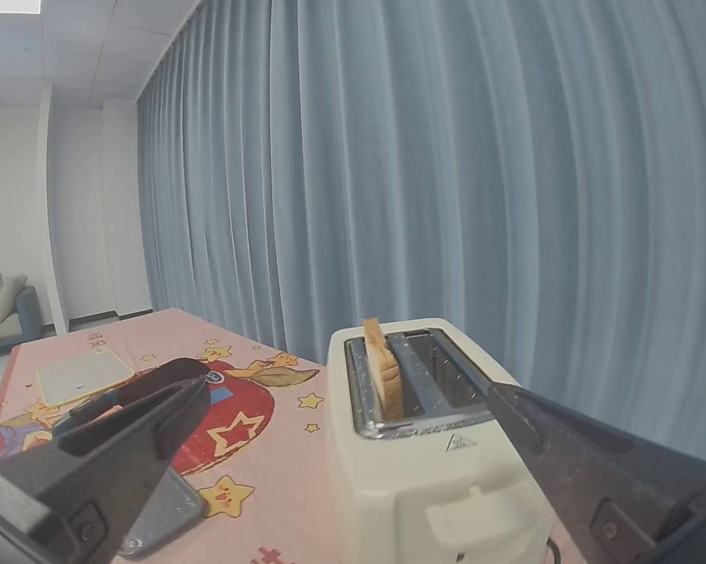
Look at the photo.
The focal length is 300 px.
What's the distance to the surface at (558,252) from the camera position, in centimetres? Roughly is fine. about 62 cm
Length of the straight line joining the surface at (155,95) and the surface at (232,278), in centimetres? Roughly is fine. about 251 cm
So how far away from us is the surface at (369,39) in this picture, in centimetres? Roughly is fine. about 80 cm
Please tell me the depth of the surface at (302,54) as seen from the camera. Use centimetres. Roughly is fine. about 97 cm
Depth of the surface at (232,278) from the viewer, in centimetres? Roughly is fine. about 162 cm
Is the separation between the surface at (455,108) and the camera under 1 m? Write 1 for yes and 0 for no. 1
